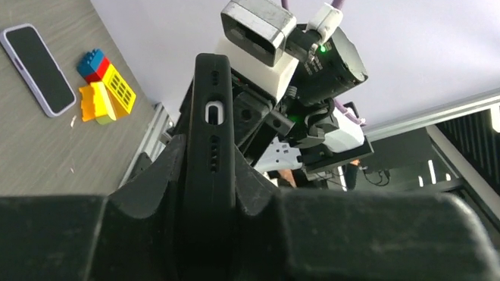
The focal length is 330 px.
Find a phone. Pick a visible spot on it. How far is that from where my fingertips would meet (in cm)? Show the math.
Where the fingertips would meet: pixel (200, 140), depth: about 14.9 cm
Phone: pixel (21, 40), depth: about 51.2 cm
Ahead = object depth - fingertip depth = 51.2 - 14.9 = 36.3 cm
Right of the fingertips: about -29.0 cm
Down from the fingertips: about -11.2 cm
Total distance = sqrt(ahead^2 + right^2 + down^2) = sqrt(36.3^2 + (-29.0)^2 + (-11.2)^2) = 47.8 cm
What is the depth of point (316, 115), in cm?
34.5
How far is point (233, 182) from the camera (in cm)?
8.4
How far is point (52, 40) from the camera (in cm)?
59.8
